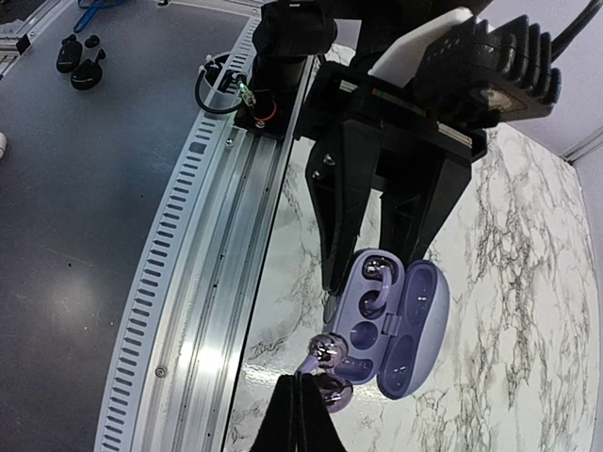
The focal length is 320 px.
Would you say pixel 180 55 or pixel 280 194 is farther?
pixel 180 55

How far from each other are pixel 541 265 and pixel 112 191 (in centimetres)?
65.6

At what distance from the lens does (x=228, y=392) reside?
0.286 m

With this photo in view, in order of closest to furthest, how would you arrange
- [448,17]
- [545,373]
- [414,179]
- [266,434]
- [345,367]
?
[266,434]
[448,17]
[345,367]
[414,179]
[545,373]

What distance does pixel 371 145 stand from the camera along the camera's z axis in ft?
0.444

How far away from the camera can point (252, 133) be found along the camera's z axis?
39.9 centimetres

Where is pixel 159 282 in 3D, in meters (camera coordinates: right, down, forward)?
(-0.137, 0.059, 0.310)

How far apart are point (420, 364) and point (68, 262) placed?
34.5cm

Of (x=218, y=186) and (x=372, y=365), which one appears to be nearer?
(x=372, y=365)

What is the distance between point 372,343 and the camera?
0.439 feet

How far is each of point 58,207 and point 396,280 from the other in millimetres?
363

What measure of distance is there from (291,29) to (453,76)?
274mm

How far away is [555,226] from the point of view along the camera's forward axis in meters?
0.494

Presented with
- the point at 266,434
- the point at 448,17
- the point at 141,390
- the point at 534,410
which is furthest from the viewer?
the point at 534,410

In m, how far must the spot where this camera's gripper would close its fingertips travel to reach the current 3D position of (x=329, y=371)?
0.018

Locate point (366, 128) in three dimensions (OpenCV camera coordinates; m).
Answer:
(0.031, -0.041, 0.134)

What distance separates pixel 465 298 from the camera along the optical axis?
0.386 metres

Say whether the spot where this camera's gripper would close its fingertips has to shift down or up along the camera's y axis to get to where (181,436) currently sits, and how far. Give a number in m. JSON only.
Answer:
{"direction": "down", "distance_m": 0.156}

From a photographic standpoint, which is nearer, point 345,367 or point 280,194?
point 345,367

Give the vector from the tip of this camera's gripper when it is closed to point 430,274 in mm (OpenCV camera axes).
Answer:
(56, -31, 34)

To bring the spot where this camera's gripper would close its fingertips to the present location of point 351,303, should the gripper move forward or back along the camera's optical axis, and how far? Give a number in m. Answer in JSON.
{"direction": "forward", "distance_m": 0.041}

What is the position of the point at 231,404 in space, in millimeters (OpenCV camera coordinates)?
(-61, 177, 282)

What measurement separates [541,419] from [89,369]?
0.628 m

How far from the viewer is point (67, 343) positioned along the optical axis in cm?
26.4

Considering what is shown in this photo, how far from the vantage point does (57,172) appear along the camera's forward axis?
32.2cm

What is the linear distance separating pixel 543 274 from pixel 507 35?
54.5cm

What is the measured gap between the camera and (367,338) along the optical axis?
0.449ft
